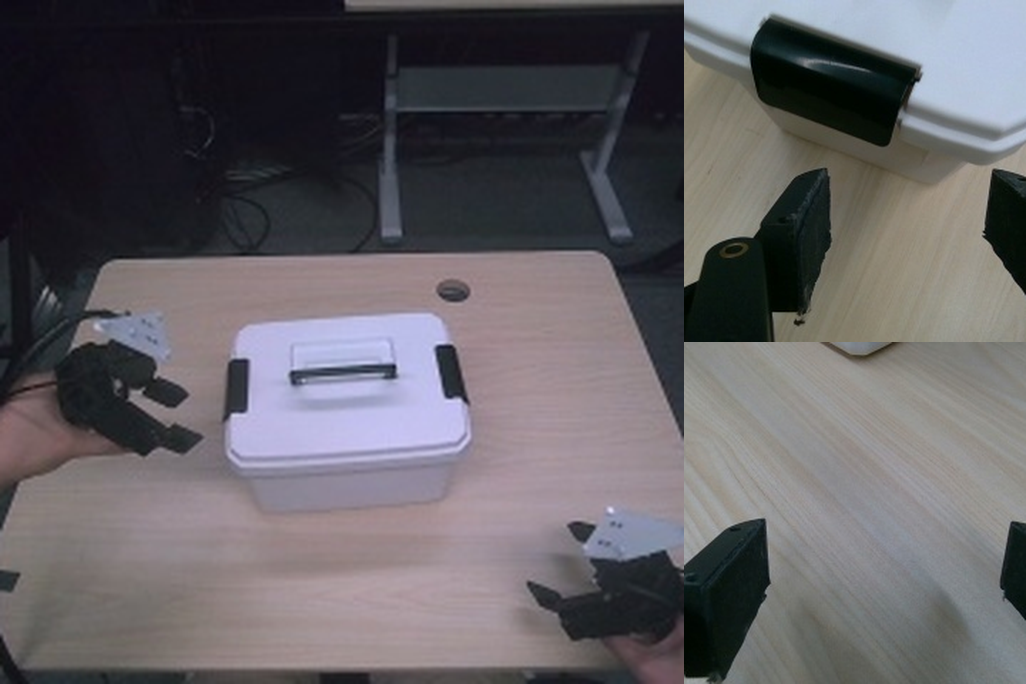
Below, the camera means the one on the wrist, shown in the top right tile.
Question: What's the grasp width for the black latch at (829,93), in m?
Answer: Somewhere near 0.037 m.

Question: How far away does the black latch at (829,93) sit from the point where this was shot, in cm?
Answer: It's about 13.0 cm away.

